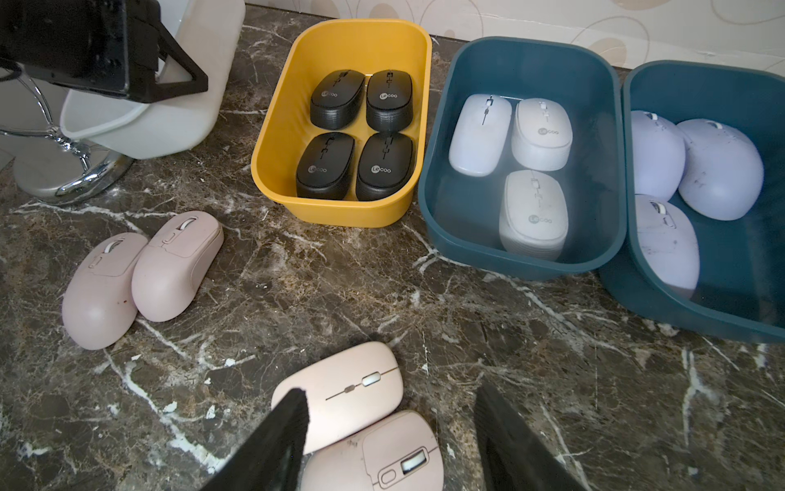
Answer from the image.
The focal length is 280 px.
[request] If a right-to-left scan line sweeps across the photo, does it pass the gripper after or before the pale pink oval mouse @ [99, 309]?
[reply] before
[request] If the pale pink oval mouse switched sides relative to the gripper, would it end up on the camera's left?
[reply] no
